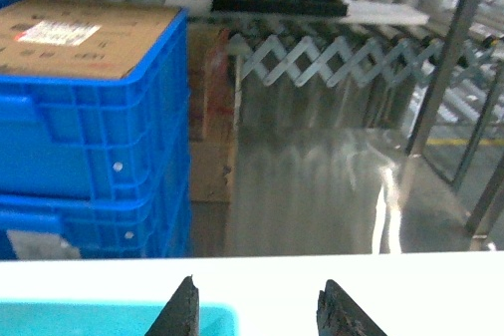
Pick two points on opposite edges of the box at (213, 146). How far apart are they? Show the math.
Actual size ~ 21.8 cm
Opposite edges: (213, 117), (213, 201)
Size in pixels = 201 - 117 = 84 px
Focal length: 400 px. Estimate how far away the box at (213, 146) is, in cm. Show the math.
Depth = focal length * actual size / size in pixels = 400 * 21.8 / 84 = 103.8 cm
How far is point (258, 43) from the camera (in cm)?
132.5
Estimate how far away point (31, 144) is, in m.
0.469
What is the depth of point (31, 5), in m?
0.708
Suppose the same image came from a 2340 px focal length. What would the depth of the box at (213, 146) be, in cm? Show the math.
Depth = focal length * actual size / size in pixels = 2340 * 21.8 / 84 = 607.3 cm
